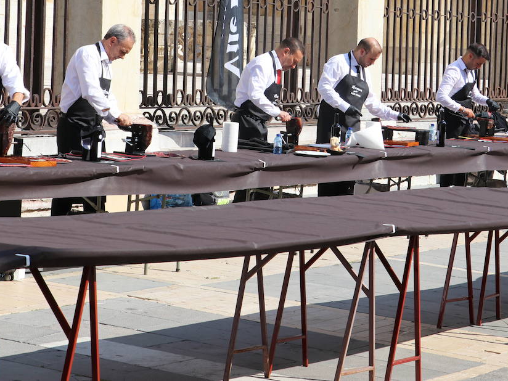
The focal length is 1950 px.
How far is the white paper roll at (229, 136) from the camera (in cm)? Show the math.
Opposite edges: (231, 121), (229, 152)
Physical span ≈ 21.6 cm
Span in the image = √((231 − 229)² + (152 − 121)²) = 31 px
Distance from the camera = focal length × physical span ÷ span in the image = 1950 × 21.6 ÷ 31 = 1358.7 cm
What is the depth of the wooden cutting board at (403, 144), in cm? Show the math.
Opposite edges: (384, 143), (419, 143)
Physical span ≈ 27.7 cm
Span in the image = 419 − 384 = 35 px
Distance from the camera = focal length × physical span ÷ span in the image = 1950 × 27.7 ÷ 35 = 1543.3 cm
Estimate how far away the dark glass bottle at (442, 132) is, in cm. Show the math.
Opposite edges: (442, 118), (440, 146)
Physical span ≈ 22.3 cm
Span in the image = √((442 − 440)² + (146 − 118)²) = 28 px
Distance from the camera = focal length × physical span ÷ span in the image = 1950 × 22.3 ÷ 28 = 1553.0 cm
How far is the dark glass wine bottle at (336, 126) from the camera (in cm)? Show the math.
Opposite edges: (338, 112), (336, 138)
Physical span ≈ 19.5 cm
Span in the image = √((338 − 336)² + (138 − 112)²) = 26 px
Distance from the camera = focal length × physical span ÷ span in the image = 1950 × 19.5 ÷ 26 = 1462.5 cm
